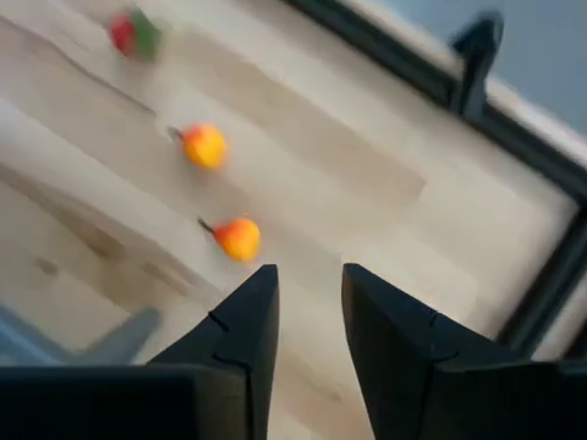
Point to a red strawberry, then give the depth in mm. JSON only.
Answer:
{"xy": [132, 33], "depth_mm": 281}

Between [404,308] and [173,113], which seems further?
[173,113]

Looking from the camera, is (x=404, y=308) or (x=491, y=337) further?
(x=491, y=337)

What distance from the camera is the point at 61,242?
30.7cm

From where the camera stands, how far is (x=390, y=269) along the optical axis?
32.2 cm

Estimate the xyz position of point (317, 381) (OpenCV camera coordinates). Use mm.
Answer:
(19, 131, 322)

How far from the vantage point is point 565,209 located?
32.9 cm

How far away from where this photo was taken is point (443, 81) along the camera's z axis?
0.30m

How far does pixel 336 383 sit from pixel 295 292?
0.267ft

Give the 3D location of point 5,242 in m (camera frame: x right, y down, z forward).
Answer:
(-0.227, 0.018, 0.304)

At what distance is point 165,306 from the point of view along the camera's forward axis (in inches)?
12.32

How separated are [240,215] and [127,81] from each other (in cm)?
13.7

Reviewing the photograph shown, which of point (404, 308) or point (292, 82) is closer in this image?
point (404, 308)

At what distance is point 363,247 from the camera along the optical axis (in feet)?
1.05

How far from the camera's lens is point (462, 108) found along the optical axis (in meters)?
0.30

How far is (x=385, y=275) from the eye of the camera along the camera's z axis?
32.2cm

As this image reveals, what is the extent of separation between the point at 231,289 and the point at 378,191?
0.14 metres

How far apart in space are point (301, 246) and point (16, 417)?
0.933 feet
